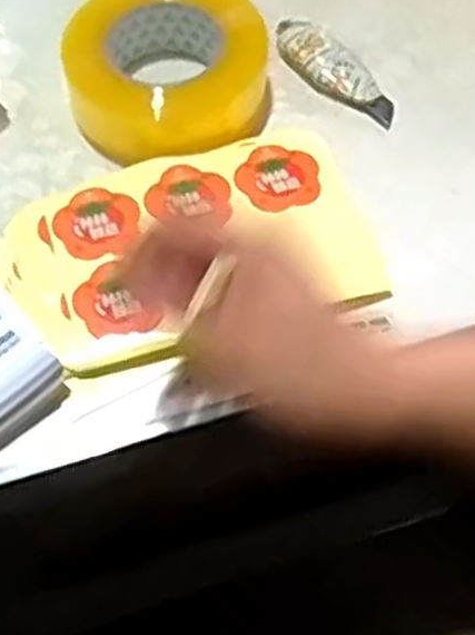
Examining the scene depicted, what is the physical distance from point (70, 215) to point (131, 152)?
0.247 ft

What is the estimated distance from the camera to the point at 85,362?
0.511 m

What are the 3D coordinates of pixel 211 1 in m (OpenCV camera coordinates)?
(-0.018, -0.216, 0.595)

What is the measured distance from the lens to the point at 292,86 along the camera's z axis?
0.633m

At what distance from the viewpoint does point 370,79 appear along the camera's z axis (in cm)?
62.2

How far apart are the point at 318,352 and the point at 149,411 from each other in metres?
0.146

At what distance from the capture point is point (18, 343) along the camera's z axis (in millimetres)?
485

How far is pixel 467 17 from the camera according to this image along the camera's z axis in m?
0.671

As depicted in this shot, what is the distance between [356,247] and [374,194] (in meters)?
0.047

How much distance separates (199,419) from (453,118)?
28.0 centimetres

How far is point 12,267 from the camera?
21.72 inches

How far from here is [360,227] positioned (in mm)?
573

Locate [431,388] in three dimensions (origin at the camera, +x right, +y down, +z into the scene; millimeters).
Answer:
(83, 30, 396)

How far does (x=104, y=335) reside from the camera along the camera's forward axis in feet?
1.685

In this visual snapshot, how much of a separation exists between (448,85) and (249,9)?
0.152 metres

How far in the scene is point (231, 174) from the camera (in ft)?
1.880

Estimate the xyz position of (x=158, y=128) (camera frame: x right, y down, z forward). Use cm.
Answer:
(-5.4, -12.8, 59.2)
